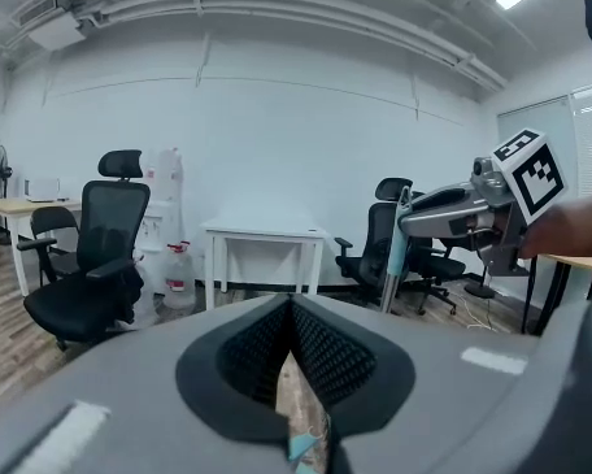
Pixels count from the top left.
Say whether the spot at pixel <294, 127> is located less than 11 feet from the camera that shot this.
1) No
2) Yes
2) Yes
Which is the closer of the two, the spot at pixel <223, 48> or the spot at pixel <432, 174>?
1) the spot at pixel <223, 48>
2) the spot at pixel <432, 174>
1) the spot at pixel <223, 48>
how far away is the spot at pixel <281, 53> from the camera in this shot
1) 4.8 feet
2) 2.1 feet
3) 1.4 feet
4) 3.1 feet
1) 4.8 feet
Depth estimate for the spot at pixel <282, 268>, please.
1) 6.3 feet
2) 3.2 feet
1) 6.3 feet
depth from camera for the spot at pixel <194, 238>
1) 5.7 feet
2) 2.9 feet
1) 5.7 feet
